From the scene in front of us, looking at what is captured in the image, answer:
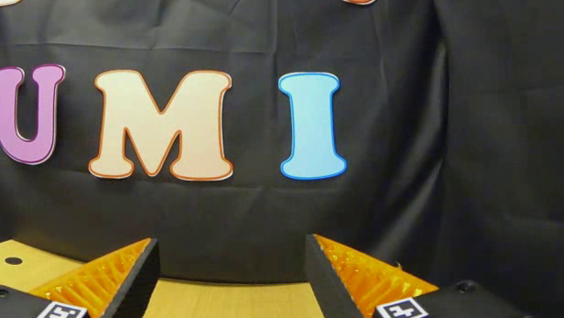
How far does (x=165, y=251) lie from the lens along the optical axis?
2.268 ft

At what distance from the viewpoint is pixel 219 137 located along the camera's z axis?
27.65 inches

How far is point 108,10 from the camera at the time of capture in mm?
620

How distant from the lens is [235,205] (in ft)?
2.366

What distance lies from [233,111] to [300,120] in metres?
0.173

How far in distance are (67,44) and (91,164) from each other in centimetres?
39.5

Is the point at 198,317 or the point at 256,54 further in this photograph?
the point at 256,54

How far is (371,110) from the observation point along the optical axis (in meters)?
0.783

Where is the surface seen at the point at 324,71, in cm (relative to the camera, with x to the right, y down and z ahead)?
(12.1, -26.5, 75.5)

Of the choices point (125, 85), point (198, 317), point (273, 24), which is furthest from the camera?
point (273, 24)

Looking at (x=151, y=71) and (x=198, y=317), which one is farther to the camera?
(x=151, y=71)

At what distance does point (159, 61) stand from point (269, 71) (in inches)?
11.46

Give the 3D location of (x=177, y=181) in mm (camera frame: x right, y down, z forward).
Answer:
(-253, 70, 685)

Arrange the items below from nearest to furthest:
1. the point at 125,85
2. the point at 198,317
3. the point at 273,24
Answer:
the point at 198,317 < the point at 125,85 < the point at 273,24

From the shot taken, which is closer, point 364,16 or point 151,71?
point 151,71

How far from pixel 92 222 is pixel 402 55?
3.391ft

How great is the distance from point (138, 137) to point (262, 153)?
31.2 centimetres

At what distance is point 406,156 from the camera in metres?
0.830

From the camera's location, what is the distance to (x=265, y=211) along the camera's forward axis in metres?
0.737

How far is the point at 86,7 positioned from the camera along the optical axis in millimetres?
599

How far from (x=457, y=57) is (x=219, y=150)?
816 millimetres

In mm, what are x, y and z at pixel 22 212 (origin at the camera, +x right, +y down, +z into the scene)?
(-720, 222, 586)

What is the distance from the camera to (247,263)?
0.741 meters
